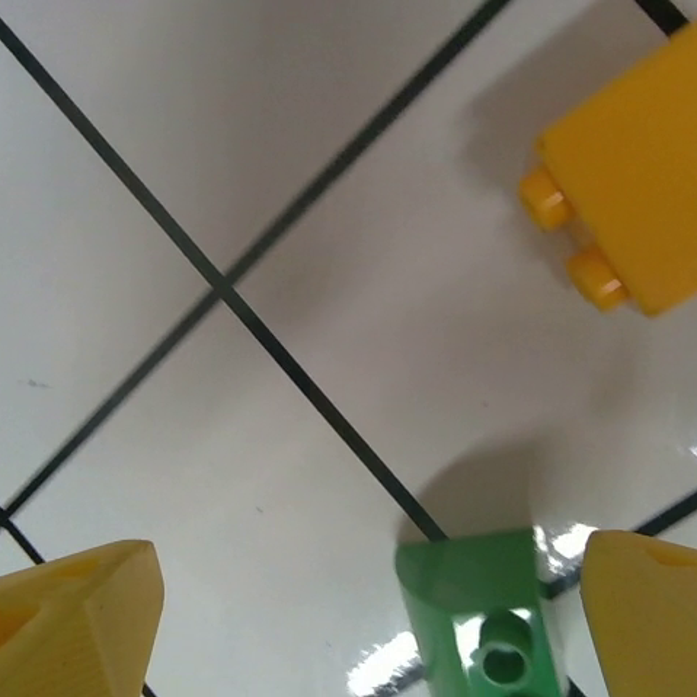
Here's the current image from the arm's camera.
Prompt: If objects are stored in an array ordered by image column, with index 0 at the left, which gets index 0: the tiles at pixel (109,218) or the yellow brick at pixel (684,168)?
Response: The tiles.

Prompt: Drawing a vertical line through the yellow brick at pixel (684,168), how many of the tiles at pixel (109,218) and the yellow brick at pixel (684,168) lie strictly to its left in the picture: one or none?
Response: One.

